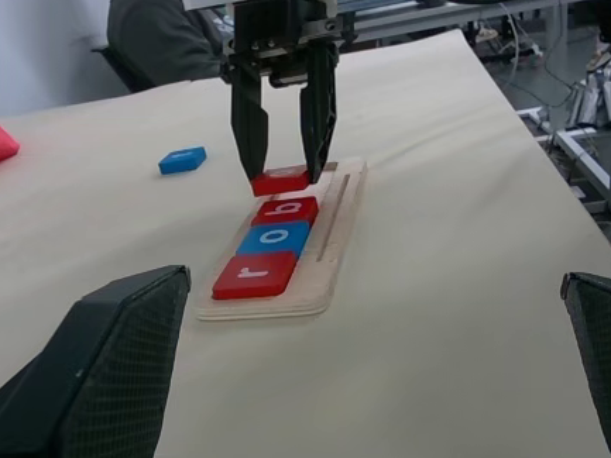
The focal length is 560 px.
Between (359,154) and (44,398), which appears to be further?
(359,154)

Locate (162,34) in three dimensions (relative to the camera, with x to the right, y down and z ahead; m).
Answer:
(-0.231, -0.317, 0.931)

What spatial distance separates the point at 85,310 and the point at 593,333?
3.05 inches

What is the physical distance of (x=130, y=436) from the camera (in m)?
0.07

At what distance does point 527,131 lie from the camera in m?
0.34

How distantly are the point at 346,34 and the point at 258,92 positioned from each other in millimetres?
56

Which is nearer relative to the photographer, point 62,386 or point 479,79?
point 62,386

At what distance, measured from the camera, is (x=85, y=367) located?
0.06 meters

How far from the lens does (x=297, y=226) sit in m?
0.26

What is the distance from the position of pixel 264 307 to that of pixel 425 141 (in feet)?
0.63

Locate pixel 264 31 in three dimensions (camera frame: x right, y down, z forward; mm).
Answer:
(-19, -96, 275)

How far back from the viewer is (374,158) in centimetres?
34.3

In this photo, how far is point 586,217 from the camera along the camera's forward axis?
23.3cm

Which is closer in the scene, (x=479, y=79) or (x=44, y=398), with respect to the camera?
(x=44, y=398)

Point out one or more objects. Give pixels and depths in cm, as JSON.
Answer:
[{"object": "person", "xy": [154, 13], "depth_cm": 93.1}, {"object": "loose blue block", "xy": [184, 162], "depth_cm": 41.1}]

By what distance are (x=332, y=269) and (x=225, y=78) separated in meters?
0.13

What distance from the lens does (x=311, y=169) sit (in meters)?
0.28

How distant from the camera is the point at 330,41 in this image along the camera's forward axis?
289 millimetres
